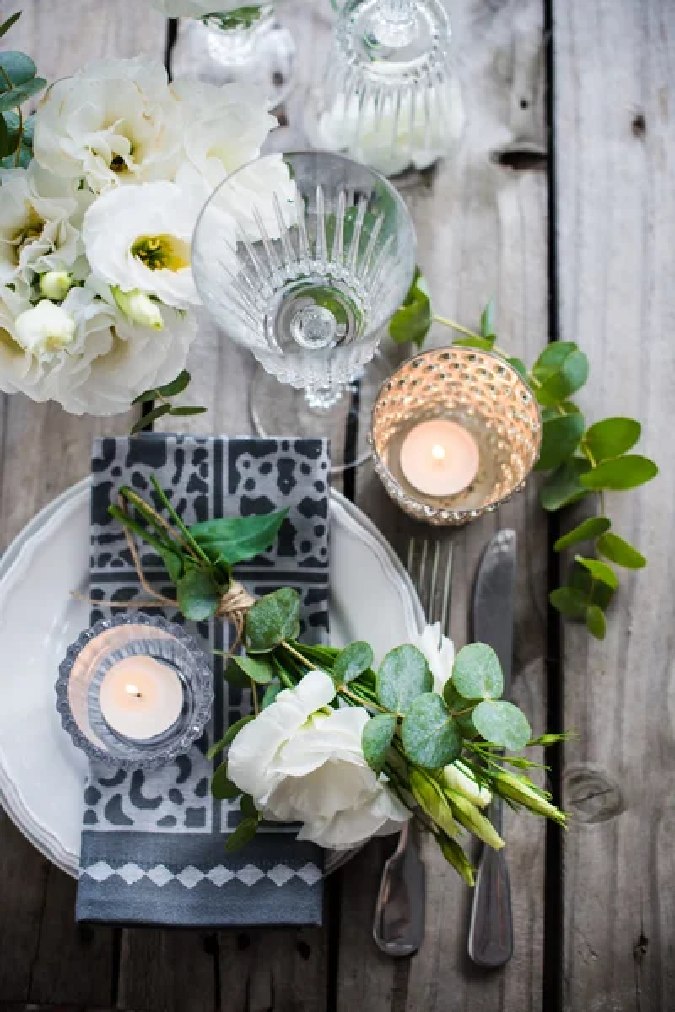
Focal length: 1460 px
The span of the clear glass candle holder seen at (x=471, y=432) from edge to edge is three inches.
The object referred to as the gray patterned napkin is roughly nine inches long.
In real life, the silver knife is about eight inches long.
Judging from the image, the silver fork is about eight inches long.
